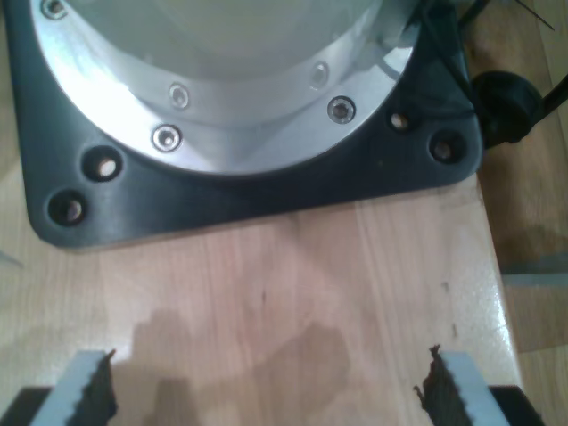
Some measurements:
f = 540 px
In the depth comparison of the point at [14, 117] and the point at [255, 71], the closer one is the point at [255, 71].
Of the point at [153, 51] and the black base plate @ [267, 190], the more distant from the viewpoint is the black base plate @ [267, 190].
Measured in 3D, the distance from the black base plate @ [267, 190] to the point at [153, 51] is 0.061 meters.
